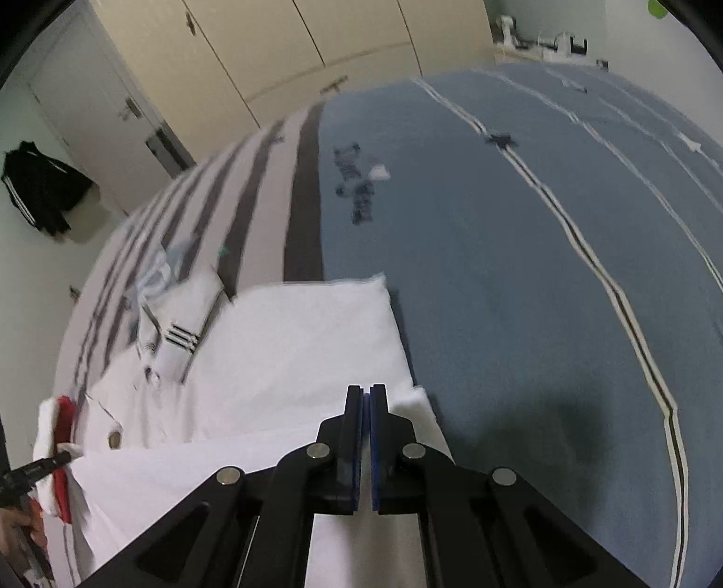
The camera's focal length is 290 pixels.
[INFO] point (434, 318) distance from lens: 20.1 centimetres
[INFO] point (446, 273) observed depth: 21.9 centimetres
[INFO] lens-to-point (426, 154) distance: 32.5 centimetres
